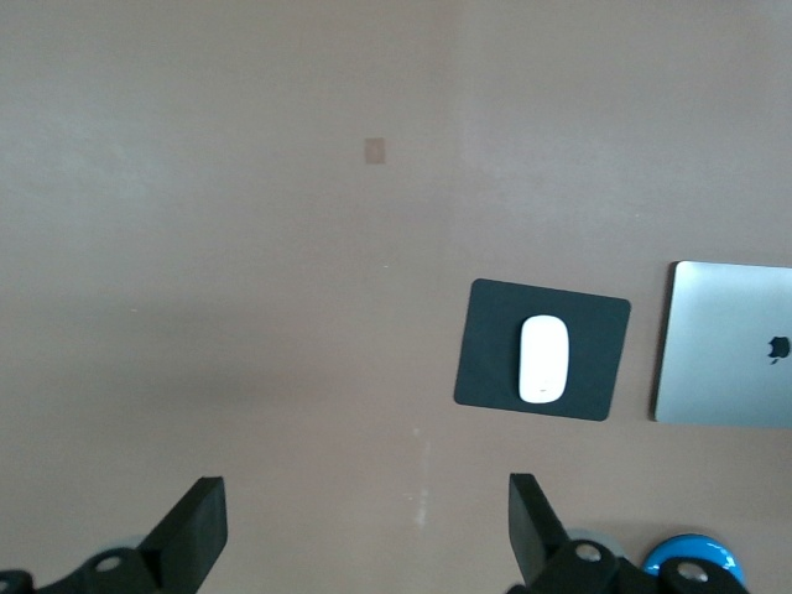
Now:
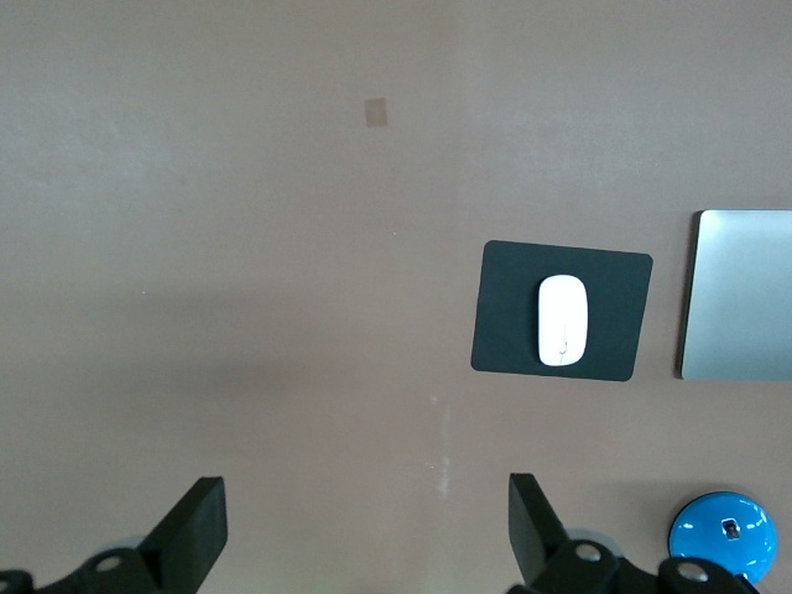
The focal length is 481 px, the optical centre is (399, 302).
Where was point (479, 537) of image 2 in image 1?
[453, 571]
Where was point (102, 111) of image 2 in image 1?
[108, 133]
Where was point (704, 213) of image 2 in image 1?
[680, 264]
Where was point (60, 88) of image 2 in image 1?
[69, 108]
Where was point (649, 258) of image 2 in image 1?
[627, 303]
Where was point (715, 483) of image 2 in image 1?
[685, 525]
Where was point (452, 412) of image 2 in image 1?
[433, 444]
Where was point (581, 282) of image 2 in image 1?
[563, 323]
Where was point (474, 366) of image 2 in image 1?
[457, 400]
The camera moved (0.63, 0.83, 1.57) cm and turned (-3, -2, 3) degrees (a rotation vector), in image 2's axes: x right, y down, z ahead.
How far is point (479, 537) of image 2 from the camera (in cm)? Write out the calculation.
Same point in image 1: (453, 571)
Lens distortion: small
With the camera's turn undone = (453, 571) rotated by (3, 2, -3) degrees = (481, 537)
Parallax in x = 481 - 479 = 2 px, too small to triangulate
Depth by eye ≈ 64.4 cm
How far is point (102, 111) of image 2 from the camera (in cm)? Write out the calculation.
Same point in image 1: (108, 133)
Lens distortion: small
With the camera's turn undone = (108, 133) rotated by (3, 2, -3) degrees = (116, 123)
Parallax in x = 116 - 102 = 14 px
Pixels from centre = 116 - 399 = -283 px
Depth = (focal length · move right - pixels from centre · move ahead) / parallax = (481 · 0.63 - (-283) · 1.57) / 14 = (303.03 - (-444.31)) / 14 = 747.34 / 14 = 53.4 cm
